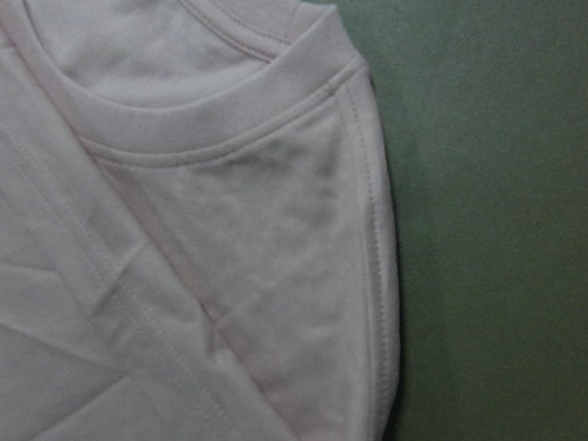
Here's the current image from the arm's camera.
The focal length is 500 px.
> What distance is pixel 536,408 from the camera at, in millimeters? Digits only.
144
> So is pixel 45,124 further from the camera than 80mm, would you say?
yes
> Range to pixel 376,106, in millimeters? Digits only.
162
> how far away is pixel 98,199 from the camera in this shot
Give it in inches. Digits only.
7.2
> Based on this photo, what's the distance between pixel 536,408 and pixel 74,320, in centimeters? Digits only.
15.6
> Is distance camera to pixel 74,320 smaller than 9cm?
no
